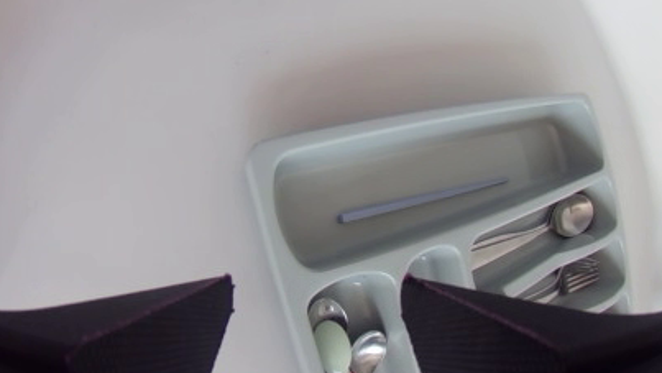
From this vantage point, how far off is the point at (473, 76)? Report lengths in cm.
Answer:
34.3 centimetres
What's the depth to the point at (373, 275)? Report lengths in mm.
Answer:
226 millimetres
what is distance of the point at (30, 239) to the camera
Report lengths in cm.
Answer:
18.3 centimetres
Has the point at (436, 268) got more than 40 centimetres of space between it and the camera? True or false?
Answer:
false
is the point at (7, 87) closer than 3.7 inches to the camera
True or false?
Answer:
false
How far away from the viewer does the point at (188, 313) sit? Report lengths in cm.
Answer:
7.9 centimetres
